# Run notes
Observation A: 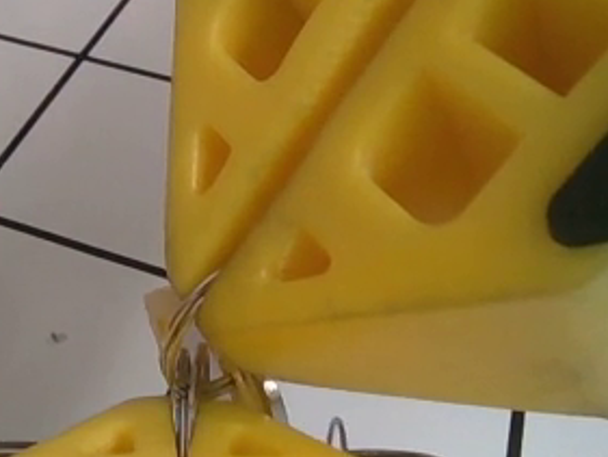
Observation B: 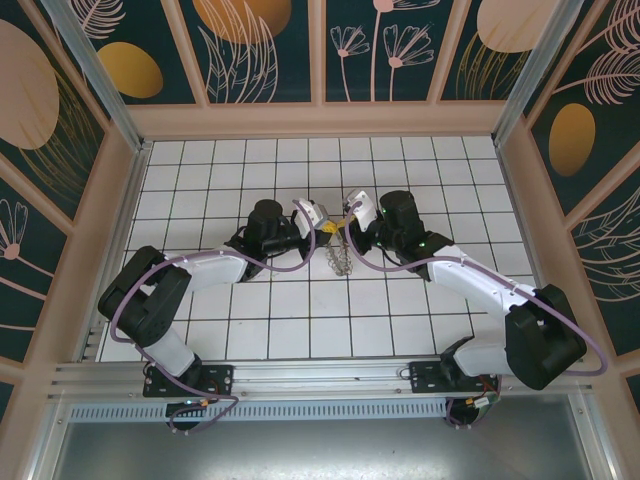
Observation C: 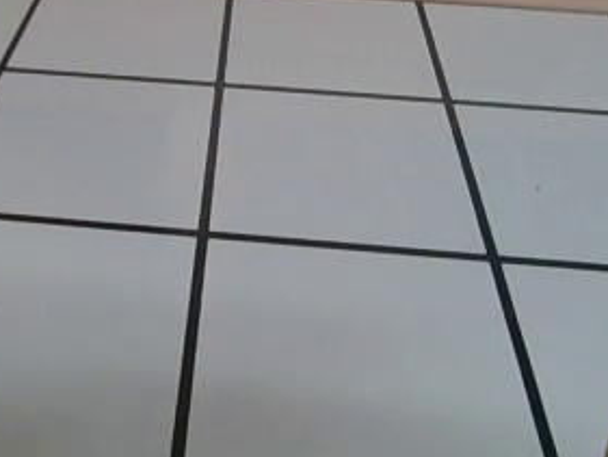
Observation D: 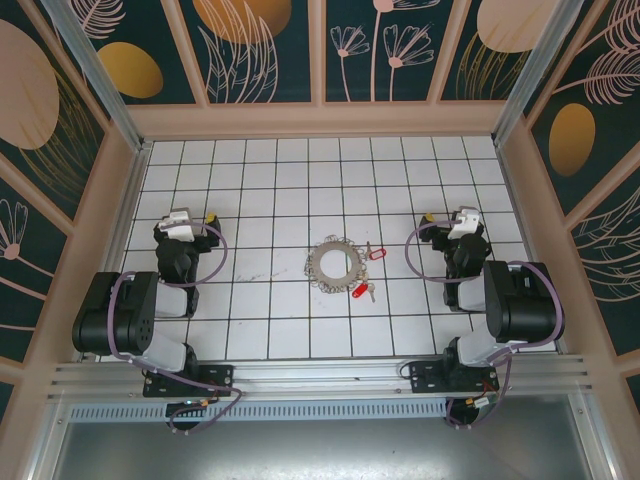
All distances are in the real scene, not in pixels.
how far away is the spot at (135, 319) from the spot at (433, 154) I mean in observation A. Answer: around 219mm
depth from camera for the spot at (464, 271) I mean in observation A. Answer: around 65mm
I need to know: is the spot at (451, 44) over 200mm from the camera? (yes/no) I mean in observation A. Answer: no
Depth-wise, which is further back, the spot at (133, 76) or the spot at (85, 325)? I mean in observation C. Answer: the spot at (133, 76)
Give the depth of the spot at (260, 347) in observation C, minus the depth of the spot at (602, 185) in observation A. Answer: 203mm
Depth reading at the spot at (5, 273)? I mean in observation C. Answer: around 272mm
